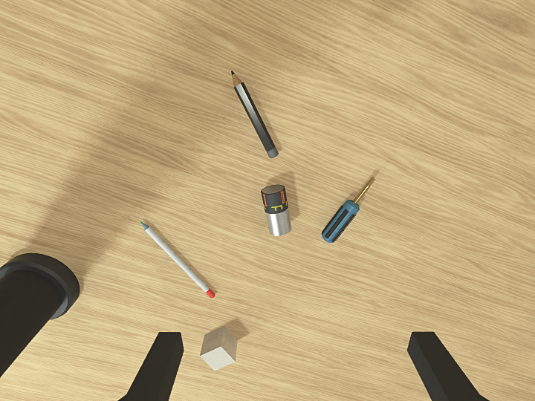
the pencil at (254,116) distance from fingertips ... 21.3cm
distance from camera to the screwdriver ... 31.3cm
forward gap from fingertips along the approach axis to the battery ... 18.5cm
